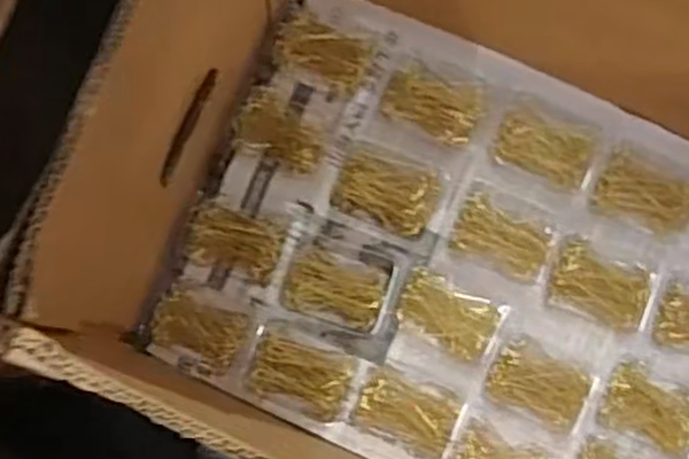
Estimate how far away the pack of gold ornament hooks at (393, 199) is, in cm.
61.9
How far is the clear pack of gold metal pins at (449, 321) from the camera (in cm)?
61.5
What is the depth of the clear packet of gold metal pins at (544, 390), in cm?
61.7
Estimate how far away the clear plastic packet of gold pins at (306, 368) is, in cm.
61.0
